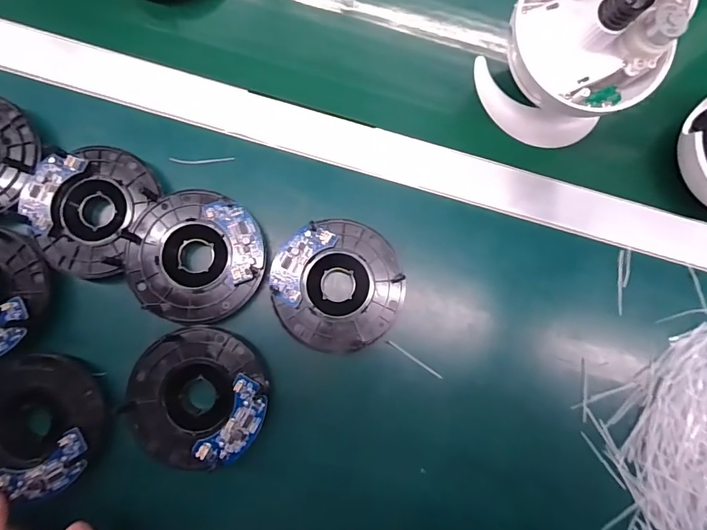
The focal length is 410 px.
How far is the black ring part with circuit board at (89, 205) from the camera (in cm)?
31.7
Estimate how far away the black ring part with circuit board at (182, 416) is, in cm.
31.0
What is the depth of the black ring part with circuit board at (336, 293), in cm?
32.3
